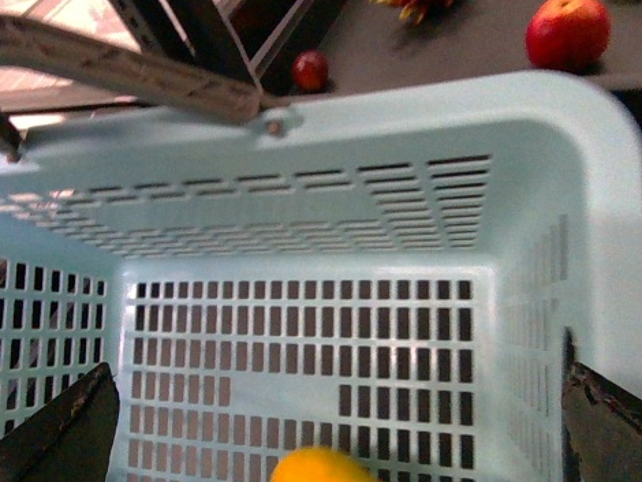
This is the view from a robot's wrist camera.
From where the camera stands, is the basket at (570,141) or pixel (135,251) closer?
the basket at (570,141)
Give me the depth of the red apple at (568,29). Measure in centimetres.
roughly 67.0 cm
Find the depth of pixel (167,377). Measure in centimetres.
roughly 43.0 cm
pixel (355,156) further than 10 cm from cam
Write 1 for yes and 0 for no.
1
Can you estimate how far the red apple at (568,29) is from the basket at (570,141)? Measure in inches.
roughly 22.4 in
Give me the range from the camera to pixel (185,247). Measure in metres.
roughly 0.406 m
